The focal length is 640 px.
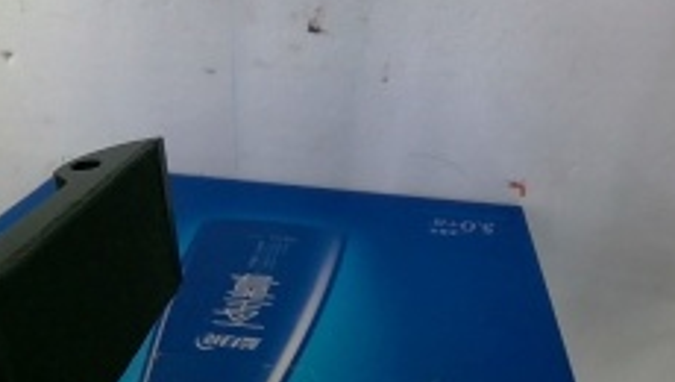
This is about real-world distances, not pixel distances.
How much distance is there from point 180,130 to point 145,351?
0.461ft

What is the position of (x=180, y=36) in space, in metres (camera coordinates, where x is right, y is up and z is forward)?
(-0.075, 0.075, 0.316)

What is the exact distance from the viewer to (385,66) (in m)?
0.310

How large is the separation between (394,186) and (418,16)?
0.090m

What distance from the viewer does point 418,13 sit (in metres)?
0.298

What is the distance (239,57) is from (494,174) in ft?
0.470

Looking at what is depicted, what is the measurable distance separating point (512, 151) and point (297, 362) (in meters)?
0.163

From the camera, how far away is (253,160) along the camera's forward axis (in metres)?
0.339

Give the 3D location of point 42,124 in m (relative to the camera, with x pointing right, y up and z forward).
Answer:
(-0.149, 0.035, 0.343)

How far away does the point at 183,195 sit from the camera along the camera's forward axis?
0.326 metres

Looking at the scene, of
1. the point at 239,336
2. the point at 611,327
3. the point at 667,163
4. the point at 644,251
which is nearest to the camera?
the point at 239,336

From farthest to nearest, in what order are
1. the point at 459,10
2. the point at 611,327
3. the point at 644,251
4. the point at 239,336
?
the point at 611,327 → the point at 644,251 → the point at 459,10 → the point at 239,336

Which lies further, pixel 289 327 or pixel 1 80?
pixel 1 80

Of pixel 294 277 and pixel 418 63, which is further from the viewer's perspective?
pixel 418 63

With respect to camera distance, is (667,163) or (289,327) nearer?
(289,327)

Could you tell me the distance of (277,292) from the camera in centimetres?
25.8

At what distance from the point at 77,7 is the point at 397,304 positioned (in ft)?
0.682

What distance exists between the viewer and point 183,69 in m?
0.322

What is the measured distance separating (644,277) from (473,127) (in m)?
0.135

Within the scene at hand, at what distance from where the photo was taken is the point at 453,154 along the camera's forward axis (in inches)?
12.83

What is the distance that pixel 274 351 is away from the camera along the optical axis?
0.229 metres

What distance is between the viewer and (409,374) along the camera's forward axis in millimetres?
219

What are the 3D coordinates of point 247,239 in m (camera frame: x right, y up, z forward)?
(-0.039, -0.021, 0.293)
